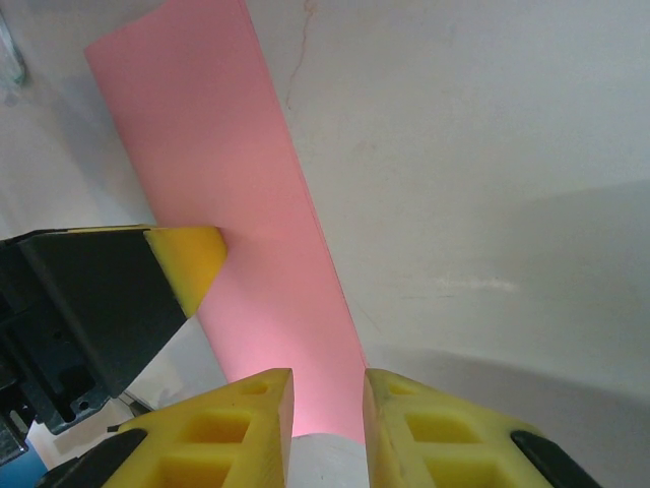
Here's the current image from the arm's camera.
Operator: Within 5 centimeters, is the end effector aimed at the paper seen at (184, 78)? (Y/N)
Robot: N
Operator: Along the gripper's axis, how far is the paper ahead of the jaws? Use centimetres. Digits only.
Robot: 10.0
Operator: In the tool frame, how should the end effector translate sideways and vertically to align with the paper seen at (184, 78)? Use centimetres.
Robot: left: 5.7 / up: 6.0
